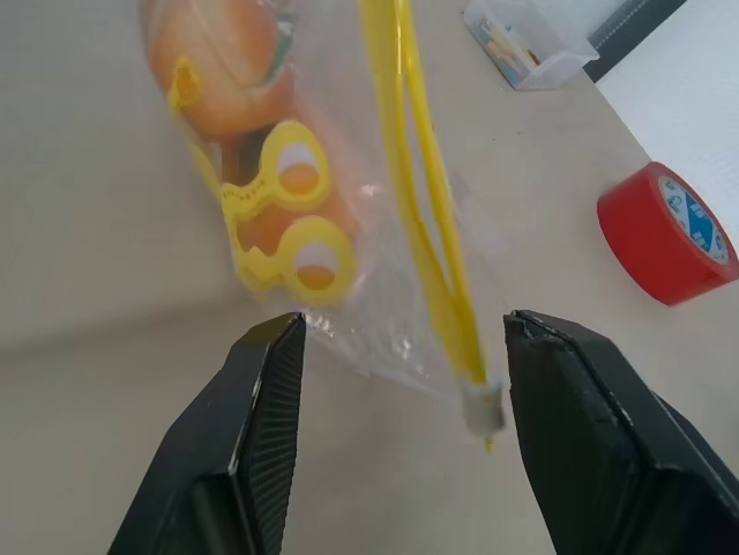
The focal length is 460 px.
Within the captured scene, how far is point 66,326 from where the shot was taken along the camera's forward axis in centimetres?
11.8

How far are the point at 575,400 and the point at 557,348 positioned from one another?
0.010 meters

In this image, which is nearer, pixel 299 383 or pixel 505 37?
pixel 299 383

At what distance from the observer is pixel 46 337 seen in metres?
0.115

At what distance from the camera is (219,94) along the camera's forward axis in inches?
5.01

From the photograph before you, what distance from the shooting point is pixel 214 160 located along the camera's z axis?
0.136m

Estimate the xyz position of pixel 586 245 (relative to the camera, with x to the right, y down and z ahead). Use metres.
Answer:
(0.161, -0.024, 0.325)

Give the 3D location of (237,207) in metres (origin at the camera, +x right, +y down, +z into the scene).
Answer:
(-0.037, -0.021, 0.133)

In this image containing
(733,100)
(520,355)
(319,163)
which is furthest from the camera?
(733,100)

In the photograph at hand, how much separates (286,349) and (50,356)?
0.071 m

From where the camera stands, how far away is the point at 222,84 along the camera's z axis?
0.127 metres

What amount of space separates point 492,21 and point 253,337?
411 millimetres

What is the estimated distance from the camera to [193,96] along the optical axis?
0.129m

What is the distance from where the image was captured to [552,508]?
0.075 m

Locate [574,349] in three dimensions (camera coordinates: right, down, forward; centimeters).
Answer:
(3.4, 1.1, 7.2)

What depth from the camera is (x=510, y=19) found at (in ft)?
1.367

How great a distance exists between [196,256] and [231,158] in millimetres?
36

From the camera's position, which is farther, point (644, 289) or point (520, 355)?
point (644, 289)

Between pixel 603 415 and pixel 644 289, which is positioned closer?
pixel 603 415

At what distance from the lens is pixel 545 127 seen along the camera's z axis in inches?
15.19

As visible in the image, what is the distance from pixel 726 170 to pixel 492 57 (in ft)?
1.530

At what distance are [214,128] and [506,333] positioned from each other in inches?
3.86

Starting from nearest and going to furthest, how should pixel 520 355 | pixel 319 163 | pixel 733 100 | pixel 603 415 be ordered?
1. pixel 603 415
2. pixel 520 355
3. pixel 319 163
4. pixel 733 100
